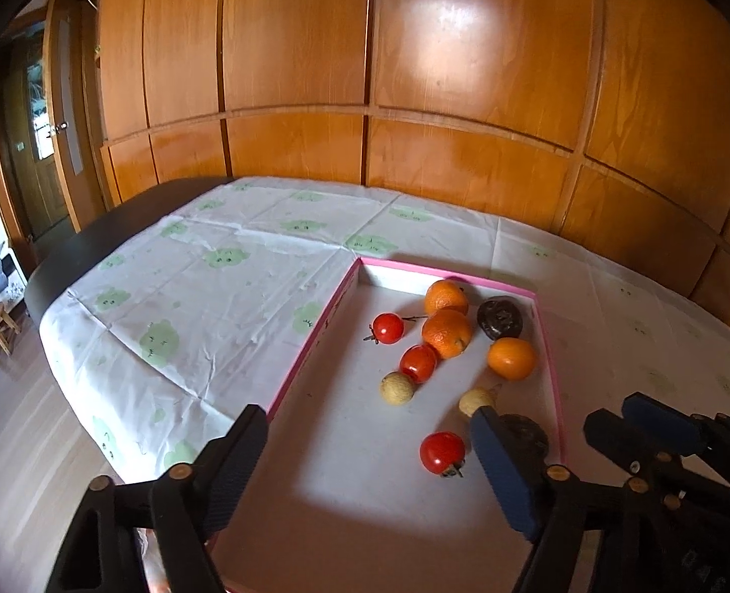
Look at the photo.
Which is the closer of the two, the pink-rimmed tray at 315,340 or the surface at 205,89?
the pink-rimmed tray at 315,340

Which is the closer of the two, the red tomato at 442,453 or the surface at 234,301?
the red tomato at 442,453

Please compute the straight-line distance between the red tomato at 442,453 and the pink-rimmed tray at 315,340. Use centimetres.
12.3 centimetres

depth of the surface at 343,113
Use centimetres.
52.1 centimetres

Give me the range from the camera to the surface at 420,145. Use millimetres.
506 millimetres

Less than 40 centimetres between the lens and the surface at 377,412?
yes

